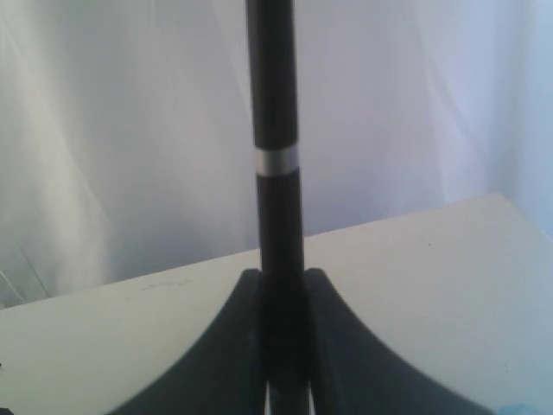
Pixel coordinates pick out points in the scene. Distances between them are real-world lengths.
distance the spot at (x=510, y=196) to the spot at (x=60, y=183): 67.9 centimeters
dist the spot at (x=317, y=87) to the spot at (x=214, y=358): 52.7 centimeters
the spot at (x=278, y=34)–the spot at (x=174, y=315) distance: 49.2 centimeters
